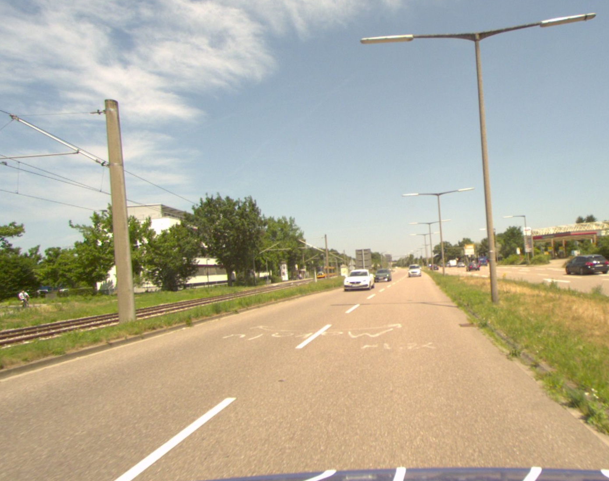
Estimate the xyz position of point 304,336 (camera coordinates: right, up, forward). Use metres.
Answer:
(0.09, -2.36, 9.99)

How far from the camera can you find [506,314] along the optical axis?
950cm

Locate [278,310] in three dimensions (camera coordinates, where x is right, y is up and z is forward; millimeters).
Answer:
(-846, -2853, 16824)

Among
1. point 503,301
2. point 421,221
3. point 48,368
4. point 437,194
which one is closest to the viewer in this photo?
point 48,368

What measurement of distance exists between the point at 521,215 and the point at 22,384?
2697 inches

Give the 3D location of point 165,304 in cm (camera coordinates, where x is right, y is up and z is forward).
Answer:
(-1007, -499, 3409)

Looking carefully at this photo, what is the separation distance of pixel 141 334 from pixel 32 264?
235 feet

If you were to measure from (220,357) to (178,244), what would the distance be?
56.1 meters

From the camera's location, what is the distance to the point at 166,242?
57418 millimetres

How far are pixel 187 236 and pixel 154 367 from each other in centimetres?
5366

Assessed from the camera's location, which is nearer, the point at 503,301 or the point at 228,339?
the point at 228,339

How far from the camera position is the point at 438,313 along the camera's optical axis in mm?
12635

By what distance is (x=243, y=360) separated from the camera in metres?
7.90

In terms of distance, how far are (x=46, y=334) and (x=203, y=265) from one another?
2380 inches

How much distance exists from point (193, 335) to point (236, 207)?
51.9 metres

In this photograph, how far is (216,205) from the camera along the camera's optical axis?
2385 inches

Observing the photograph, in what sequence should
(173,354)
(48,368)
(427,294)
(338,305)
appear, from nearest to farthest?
(48,368) < (173,354) < (338,305) < (427,294)

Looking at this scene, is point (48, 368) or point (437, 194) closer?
point (48, 368)

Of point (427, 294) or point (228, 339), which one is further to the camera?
point (427, 294)

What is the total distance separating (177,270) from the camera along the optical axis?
202 ft

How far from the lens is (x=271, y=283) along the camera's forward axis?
65.4 m

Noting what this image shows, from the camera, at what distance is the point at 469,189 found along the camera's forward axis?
3804 cm

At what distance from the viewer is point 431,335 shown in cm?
888
